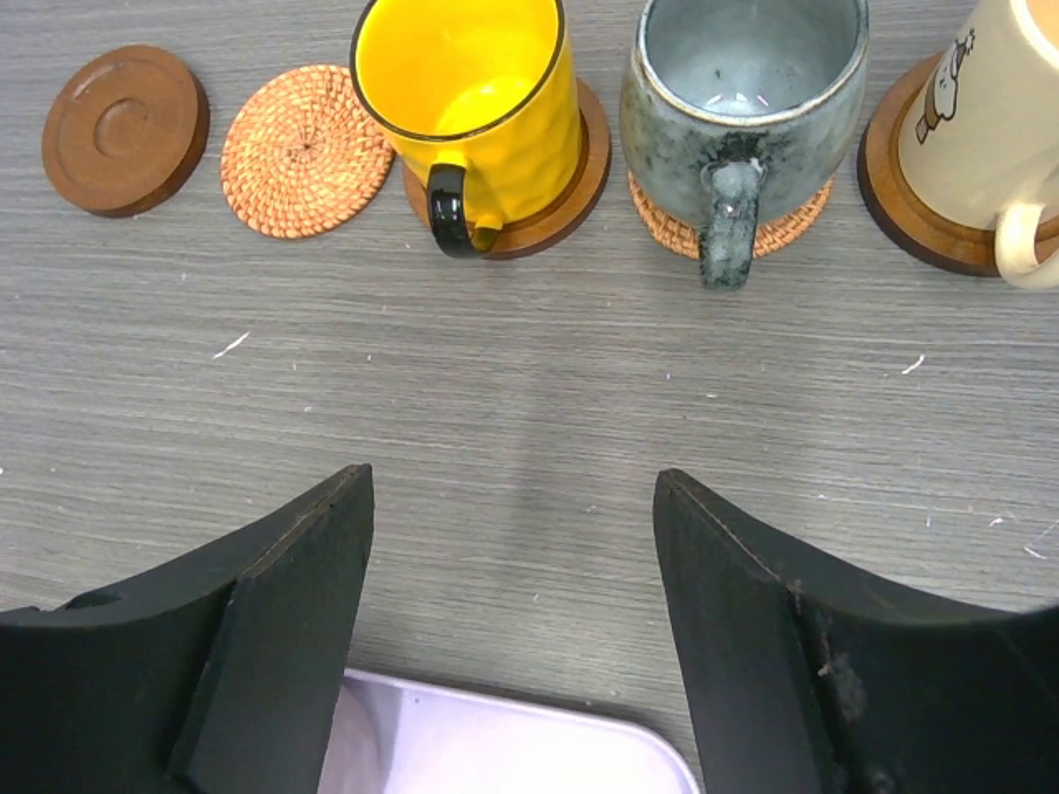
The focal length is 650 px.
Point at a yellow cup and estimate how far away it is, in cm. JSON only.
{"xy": [472, 93], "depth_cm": 33.1}
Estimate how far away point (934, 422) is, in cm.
28.1
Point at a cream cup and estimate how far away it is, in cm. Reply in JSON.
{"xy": [1010, 116], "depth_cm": 22.2}
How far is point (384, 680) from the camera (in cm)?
30.1
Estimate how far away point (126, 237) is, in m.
0.386
